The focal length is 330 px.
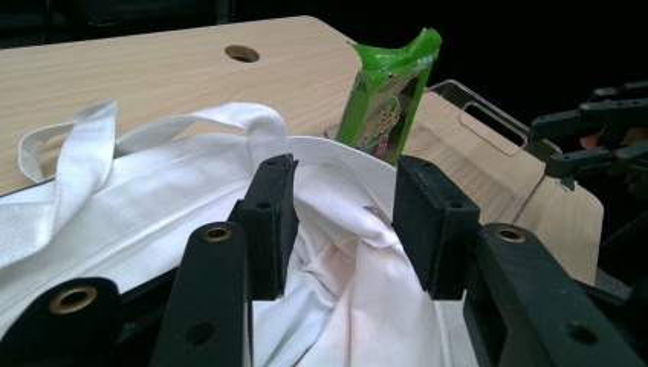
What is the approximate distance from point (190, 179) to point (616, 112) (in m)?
0.344

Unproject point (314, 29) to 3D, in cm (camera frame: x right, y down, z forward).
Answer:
(-1.8, -28.4, 61.1)

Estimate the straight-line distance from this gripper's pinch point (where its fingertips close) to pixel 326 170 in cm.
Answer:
12.3

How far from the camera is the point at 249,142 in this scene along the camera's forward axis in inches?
7.82

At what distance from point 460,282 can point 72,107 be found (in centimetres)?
36.5

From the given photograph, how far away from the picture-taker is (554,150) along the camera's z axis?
0.375 metres

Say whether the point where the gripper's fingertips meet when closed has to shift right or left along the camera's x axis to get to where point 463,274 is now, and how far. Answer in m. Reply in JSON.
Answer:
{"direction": "right", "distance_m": 0.025}

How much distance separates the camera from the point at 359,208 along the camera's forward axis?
0.227 metres

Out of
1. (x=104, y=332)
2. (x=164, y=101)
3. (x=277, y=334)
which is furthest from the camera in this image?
(x=164, y=101)

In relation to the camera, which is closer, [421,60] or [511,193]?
[421,60]

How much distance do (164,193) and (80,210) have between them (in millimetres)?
40

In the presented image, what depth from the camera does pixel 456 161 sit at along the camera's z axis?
442 mm

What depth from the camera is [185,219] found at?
194 mm

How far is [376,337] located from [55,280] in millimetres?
176

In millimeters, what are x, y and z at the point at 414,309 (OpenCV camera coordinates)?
(57, 78, 206)

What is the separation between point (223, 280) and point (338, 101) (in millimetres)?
423

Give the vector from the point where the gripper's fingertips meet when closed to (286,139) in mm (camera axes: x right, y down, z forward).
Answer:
(-33, -29, 93)

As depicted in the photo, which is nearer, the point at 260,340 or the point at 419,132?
the point at 260,340

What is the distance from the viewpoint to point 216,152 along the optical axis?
201mm

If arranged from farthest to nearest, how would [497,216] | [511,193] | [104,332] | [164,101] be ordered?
[511,193]
[497,216]
[164,101]
[104,332]

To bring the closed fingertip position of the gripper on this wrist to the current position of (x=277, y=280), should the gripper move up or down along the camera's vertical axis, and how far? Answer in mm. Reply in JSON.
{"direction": "down", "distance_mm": 23}

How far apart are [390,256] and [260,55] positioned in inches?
15.09

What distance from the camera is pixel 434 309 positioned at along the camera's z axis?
0.197m

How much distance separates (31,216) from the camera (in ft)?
0.431

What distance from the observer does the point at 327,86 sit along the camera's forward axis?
48.1 centimetres

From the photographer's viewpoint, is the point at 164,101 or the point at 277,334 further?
the point at 164,101

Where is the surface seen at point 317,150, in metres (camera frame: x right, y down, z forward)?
(-0.004, -0.021, 0.212)
